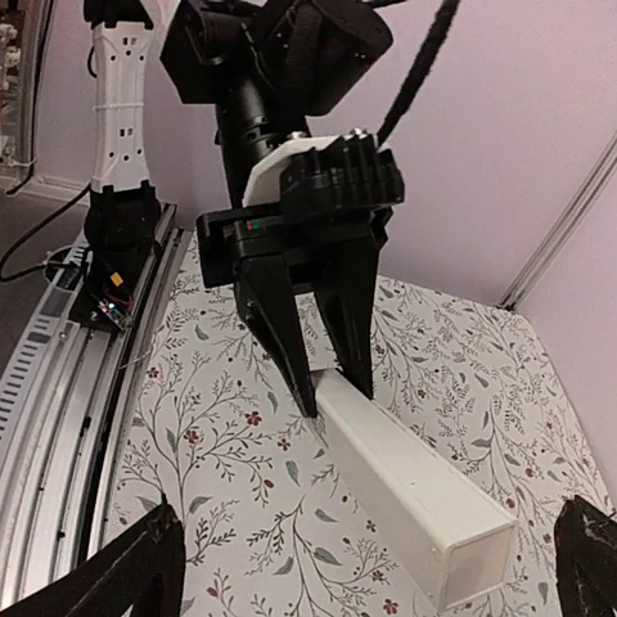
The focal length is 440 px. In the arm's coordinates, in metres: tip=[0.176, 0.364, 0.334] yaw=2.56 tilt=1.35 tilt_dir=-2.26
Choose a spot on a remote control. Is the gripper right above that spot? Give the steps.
Remote control: at (414, 482)
Going straight down, the gripper lands: below the picture
Offset right in the picture ≈ 0.022 m
Offset up in the picture ≈ 0.024 m
Picture right, in the arm's axes = (cos(yaw), sin(yaw)) = (cos(2.56), sin(2.56)) = (-0.836, 0.549)
Picture up, in the arm's axes = (-sin(yaw), cos(yaw)) = (-0.549, -0.836)
Move = offset right * picture right + offset up * picture up = 0.022 * (-0.836, 0.549) + 0.024 * (-0.549, -0.836) = (-0.032, -0.008) m
Target = tip + move = (0.176, 0.364) + (-0.032, -0.008) = (0.144, 0.356) m
Length of the move = sqrt((-0.032)^2 + (-0.008)^2) = 0.033 m
Lined up (within 0.02 m)? 0.033 >= 0.02, so no
